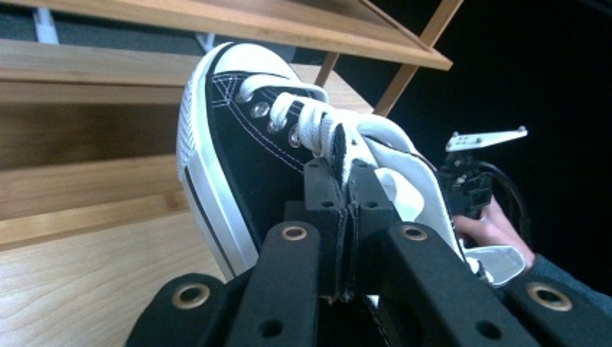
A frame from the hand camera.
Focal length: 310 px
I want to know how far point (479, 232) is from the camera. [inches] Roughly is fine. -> 15 inches.
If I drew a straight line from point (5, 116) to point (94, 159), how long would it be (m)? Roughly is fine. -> 0.09 metres.
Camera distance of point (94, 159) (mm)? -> 307 millimetres.
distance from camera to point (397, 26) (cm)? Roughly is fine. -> 41 centimetres.
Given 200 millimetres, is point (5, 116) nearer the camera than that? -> No.
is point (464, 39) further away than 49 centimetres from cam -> Yes.
